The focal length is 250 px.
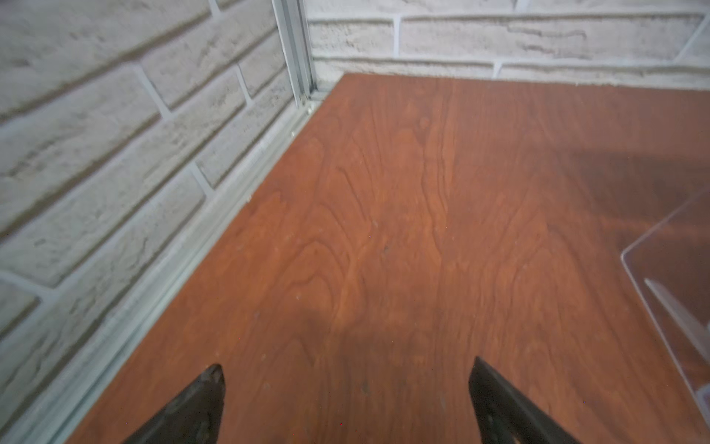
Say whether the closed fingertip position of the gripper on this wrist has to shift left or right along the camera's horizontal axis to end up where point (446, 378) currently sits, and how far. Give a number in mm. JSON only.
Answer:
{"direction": "right", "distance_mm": 58}

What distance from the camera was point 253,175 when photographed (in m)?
0.340

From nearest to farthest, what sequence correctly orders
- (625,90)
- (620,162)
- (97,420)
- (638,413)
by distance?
(638,413) < (97,420) < (620,162) < (625,90)

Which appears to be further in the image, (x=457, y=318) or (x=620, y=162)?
(x=620, y=162)

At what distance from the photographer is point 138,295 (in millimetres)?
245

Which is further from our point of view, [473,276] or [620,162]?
[620,162]

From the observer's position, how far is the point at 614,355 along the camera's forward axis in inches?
5.64

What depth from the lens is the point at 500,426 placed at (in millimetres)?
79

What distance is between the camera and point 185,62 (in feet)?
0.825

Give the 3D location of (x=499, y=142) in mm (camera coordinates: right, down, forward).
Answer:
(163, -90, 268)

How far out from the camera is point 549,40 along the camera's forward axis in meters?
0.311

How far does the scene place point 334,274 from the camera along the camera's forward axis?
19.3cm

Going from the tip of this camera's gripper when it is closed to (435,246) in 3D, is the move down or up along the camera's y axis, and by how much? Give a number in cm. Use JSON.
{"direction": "up", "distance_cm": 4.0}

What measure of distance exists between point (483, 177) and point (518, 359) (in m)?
0.153

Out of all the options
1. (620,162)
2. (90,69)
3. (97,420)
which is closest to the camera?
(97,420)

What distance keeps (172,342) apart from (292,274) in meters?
0.092

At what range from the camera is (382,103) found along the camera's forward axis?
1.123 feet

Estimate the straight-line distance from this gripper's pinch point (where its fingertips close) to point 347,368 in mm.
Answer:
66

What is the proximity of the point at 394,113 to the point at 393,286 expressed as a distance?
233 mm

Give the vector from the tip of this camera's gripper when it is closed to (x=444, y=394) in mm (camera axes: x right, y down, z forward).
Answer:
(55, 35, 46)

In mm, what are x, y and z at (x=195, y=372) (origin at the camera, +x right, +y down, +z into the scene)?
(-100, 86, 161)

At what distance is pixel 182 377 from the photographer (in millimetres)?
160

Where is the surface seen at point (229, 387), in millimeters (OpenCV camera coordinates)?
(-74, 90, 154)

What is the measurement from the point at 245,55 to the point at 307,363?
0.356 meters

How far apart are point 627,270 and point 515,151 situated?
0.439 feet

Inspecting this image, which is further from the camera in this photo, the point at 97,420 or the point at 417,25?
the point at 417,25

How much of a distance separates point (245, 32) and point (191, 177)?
0.190 m
